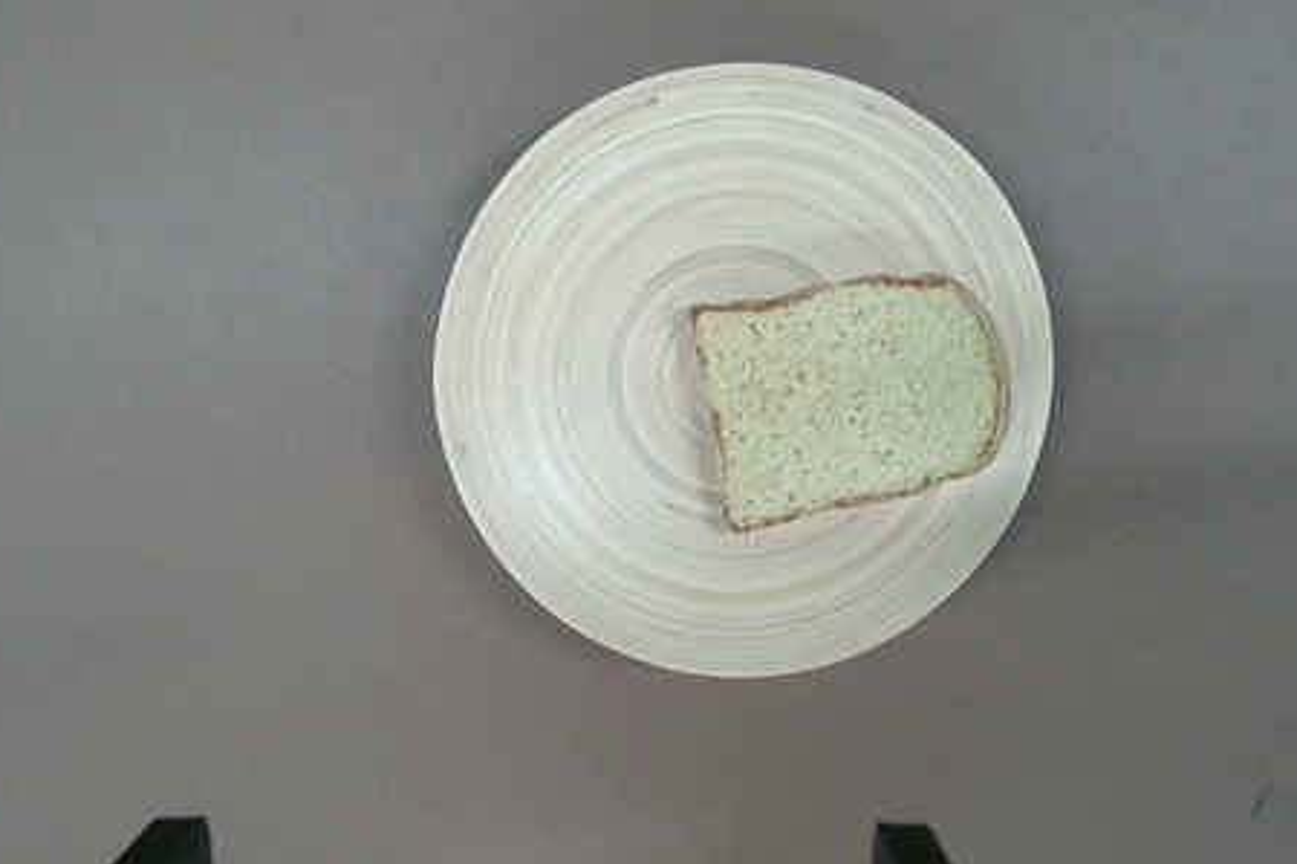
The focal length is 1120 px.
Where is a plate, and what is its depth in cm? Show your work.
Location: (723, 180)
Opposite edges: (434, 369), (1052, 369)
Size in pixels = 1052 - 434 = 618 px
Actual size ~ 30.3 cm
Depth = focal length * actual size / size in pixels = 1120 * 30.3 / 618 = 54.9 cm
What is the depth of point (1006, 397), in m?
0.539
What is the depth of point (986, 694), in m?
0.614
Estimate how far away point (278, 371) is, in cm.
59.7
